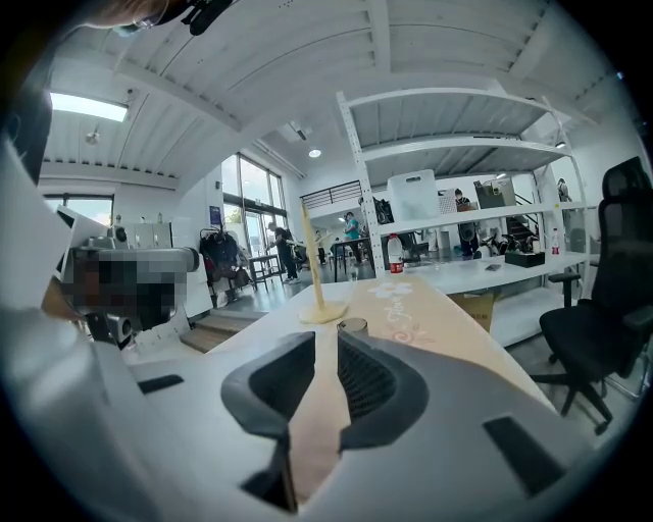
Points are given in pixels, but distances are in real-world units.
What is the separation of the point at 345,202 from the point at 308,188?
1.797m

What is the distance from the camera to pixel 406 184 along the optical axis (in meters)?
0.686

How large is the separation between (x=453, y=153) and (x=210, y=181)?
4275 millimetres

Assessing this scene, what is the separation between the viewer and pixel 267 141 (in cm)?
419.7

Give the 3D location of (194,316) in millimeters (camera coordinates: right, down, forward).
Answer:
(-2184, 984, 2024)

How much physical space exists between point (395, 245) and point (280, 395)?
3.543 ft

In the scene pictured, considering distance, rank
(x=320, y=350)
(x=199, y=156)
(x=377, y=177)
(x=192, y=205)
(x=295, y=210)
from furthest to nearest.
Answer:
(x=295, y=210)
(x=192, y=205)
(x=199, y=156)
(x=377, y=177)
(x=320, y=350)

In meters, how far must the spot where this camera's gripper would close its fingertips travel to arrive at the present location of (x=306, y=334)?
0.010

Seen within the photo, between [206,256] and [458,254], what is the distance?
215.23 inches

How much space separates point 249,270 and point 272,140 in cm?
426.7

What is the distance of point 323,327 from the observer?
0.374 meters

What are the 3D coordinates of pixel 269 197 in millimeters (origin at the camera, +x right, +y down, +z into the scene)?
(-1990, -2189, 5174)

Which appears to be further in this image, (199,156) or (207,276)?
(207,276)

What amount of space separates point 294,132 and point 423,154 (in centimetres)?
504.1

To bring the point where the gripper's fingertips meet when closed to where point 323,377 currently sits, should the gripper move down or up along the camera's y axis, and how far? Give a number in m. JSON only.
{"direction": "down", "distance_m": 0.135}

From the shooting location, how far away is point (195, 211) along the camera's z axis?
253.2 centimetres

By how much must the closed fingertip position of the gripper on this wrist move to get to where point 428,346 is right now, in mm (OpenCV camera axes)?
(187, 101, 111)

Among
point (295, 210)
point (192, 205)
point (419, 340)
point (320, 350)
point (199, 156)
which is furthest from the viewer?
point (295, 210)

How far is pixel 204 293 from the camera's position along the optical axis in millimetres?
2253

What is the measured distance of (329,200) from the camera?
637.1 centimetres

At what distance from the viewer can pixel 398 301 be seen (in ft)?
1.440

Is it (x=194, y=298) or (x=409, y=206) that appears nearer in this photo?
(x=409, y=206)

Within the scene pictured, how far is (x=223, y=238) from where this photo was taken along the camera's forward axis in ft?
8.556

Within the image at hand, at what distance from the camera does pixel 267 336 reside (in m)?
0.363

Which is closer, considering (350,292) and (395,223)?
(350,292)

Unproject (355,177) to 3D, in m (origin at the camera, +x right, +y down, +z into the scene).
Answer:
(1.244, -3.268, 5.811)

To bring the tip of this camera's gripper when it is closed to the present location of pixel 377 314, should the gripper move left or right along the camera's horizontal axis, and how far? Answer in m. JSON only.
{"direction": "right", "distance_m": 0.146}
